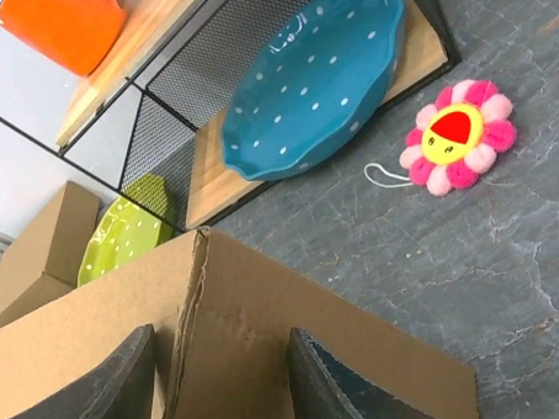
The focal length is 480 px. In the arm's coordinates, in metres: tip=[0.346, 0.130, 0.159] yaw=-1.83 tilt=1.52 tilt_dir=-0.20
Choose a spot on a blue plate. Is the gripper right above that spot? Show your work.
Blue plate: pixel (321, 78)
Spot straight below the gripper: (226, 338)
Offset right in the image: about -0.018 m, ignoring height (the point only appears right of the landing spot because of the viewpoint)
Offset up in the image: about 0.307 m
Image right, in the arm's axes = (cos(yaw), sin(yaw)) = (cos(-1.83), sin(-1.83)) = (-0.256, -0.967)
Image up, in the arm's axes = (-sin(yaw), cos(yaw)) = (0.967, -0.256)
Move = offset right * image right + offset up * image up = -0.018 * (-0.256, -0.967) + 0.307 * (0.967, -0.256) = (0.301, -0.061) m
Target = tip + move = (0.346, 0.130) + (0.301, -0.061) = (0.647, 0.069) m
Length of the move = sqrt(0.301^2 + (-0.061)^2) = 0.307 m
Lined up (within 0.02 m)? 0.307 >= 0.02, so no
